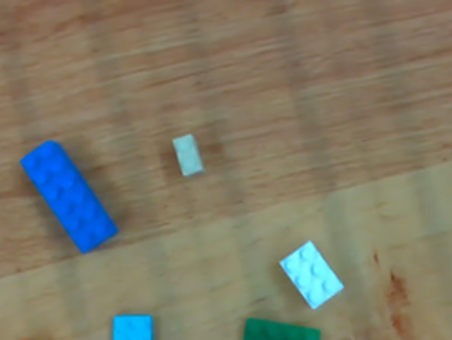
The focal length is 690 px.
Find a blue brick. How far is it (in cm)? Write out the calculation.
Position in the image: (49, 168)
Endpoints: (36, 148), (101, 243)
Span in the image = sqrt((101 - 36)^2 + (243 - 148)^2) = 115 px
Real span: about 4.8 cm
Distance from the camera = focal length * real span / span in the image = 690 * 4.8 / 115 = 28.8 cm
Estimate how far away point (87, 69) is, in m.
0.298
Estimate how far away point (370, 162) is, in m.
0.291
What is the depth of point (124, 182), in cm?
29.6
